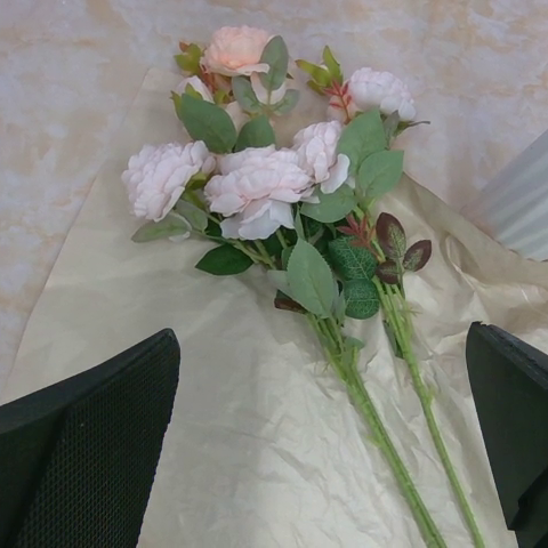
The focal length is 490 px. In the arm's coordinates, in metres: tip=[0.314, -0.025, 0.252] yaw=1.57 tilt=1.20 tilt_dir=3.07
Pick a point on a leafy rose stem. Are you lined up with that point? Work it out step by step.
Leafy rose stem: pixel (393, 299)
Where the gripper would land if lowered vertically: (272, 396)
Gap right in the image ≈ 0.090 m
Gap up in the image ≈ 0.074 m
Image right, in the arm's axes = (cos(yaw), sin(yaw)) = (cos(1.57), sin(1.57)) = (0.001, 1.000)
Image up, in the arm's axes = (-sin(yaw), cos(yaw)) = (-1.000, 0.001)
Move = gap right × image right + gap up × image up = 0.090 × (0.001, 1.000) + 0.074 × (-1.000, 0.001) = (-0.074, 0.090) m
New position = tip + move = (0.314, -0.025) + (-0.074, 0.090) = (0.240, 0.065) m
Distance to move = √((-0.074)² + 0.090²) = 0.117 m
Lined up (within 0.02 m)? 0.117 ≥ 0.02, so no
